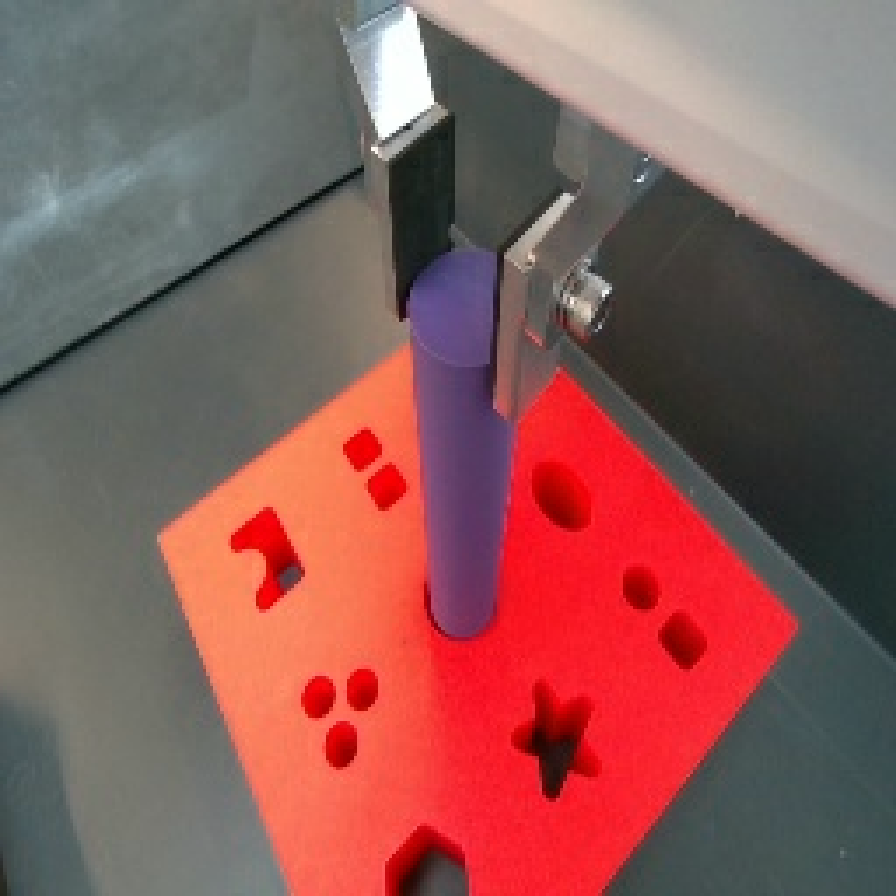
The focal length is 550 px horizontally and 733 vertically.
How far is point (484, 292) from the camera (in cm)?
14.8
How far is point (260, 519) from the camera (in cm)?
29.6
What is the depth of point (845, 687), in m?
0.28
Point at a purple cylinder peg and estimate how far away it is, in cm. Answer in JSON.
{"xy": [463, 442], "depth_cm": 15.7}
